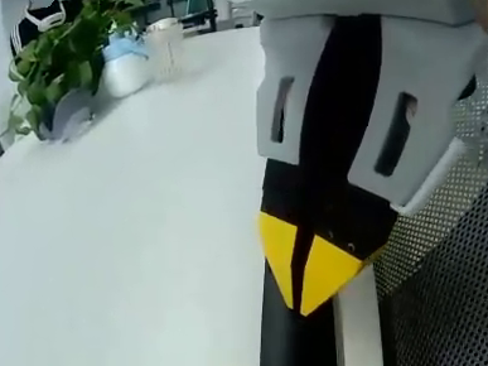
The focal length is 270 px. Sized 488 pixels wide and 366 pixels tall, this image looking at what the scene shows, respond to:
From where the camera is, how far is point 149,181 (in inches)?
10.12

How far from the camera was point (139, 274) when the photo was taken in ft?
0.575

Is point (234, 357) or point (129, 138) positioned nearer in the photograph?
point (234, 357)

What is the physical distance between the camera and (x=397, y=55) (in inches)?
2.63

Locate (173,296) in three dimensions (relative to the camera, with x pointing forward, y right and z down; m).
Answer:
(0.157, -0.048, 0.069)

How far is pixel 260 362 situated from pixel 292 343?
0.021 metres

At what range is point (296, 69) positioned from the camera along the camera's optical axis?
10.1 cm

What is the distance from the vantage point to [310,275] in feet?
0.353

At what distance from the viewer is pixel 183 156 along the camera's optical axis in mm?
278

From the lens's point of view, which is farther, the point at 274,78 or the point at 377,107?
the point at 274,78

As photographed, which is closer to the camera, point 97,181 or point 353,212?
point 353,212

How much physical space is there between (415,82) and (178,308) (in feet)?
0.546

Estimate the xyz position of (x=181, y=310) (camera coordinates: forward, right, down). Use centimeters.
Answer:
(14.8, -4.2, 7.6)

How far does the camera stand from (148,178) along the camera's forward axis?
0.261 metres

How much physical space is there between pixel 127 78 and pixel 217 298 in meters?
0.548

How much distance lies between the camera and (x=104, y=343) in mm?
138

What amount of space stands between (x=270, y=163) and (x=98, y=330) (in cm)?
15.9
